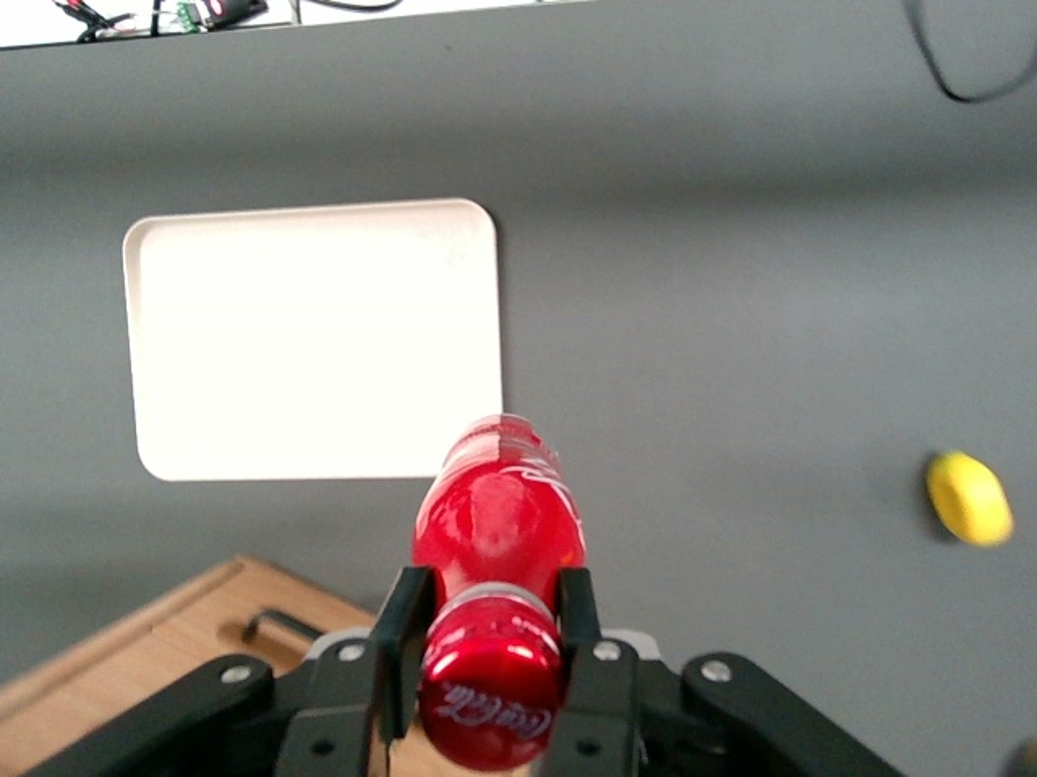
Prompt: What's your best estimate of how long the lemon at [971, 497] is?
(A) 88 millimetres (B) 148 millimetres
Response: A

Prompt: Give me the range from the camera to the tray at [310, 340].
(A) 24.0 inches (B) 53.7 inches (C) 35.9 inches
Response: A

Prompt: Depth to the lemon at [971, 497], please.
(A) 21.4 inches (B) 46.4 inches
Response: A

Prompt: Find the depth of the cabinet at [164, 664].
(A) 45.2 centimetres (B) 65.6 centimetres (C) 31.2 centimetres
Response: A

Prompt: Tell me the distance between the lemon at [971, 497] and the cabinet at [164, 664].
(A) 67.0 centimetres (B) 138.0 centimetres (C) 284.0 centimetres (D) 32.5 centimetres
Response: A

